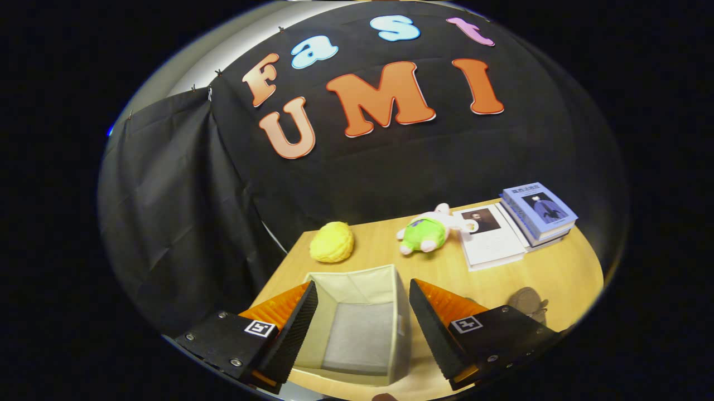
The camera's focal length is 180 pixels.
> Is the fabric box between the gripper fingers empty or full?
Empty
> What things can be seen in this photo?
A fabric box, a fluffy yellow ball, a green and white plush toy, books, a wooden table, gripper fingers, and colorful letters on a black cloth are in view.
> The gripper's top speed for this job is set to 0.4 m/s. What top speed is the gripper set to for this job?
0.4 m/s
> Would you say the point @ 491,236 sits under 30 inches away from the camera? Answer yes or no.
yes
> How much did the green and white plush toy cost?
Can't tell from the photo
